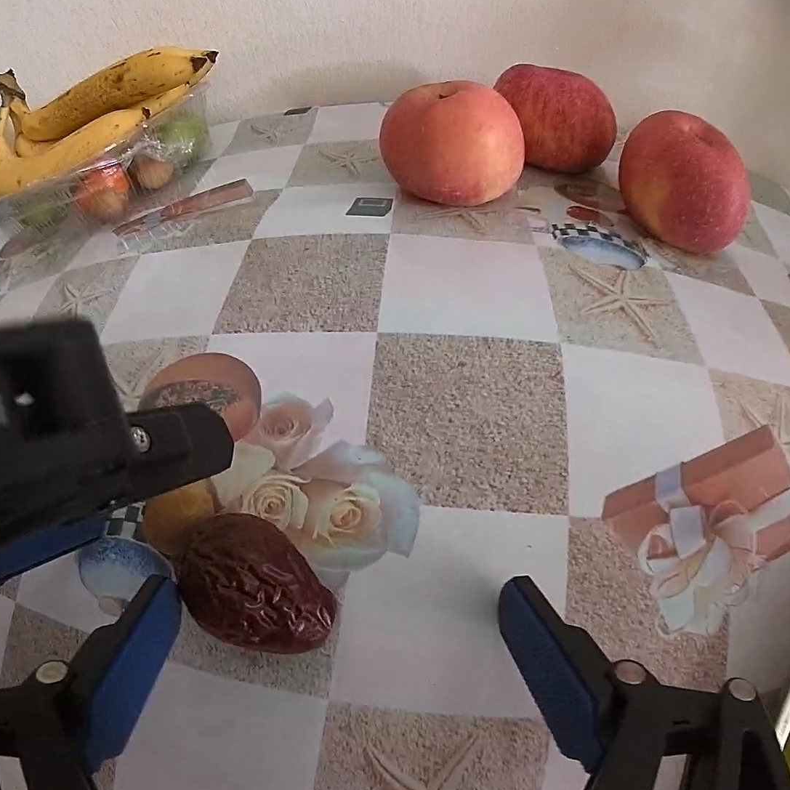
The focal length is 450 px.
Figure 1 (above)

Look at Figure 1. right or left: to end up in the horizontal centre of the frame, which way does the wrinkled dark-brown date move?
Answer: right
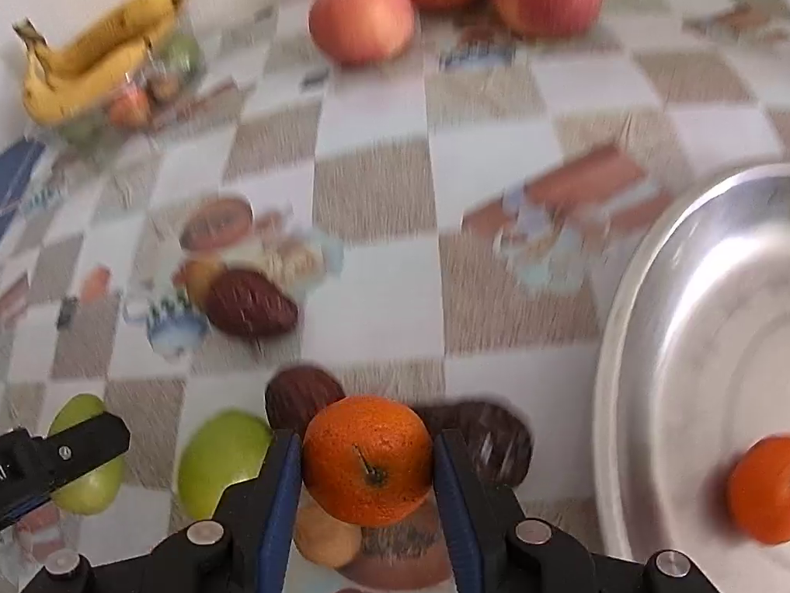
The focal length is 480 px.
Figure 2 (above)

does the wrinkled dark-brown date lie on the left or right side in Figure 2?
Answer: left
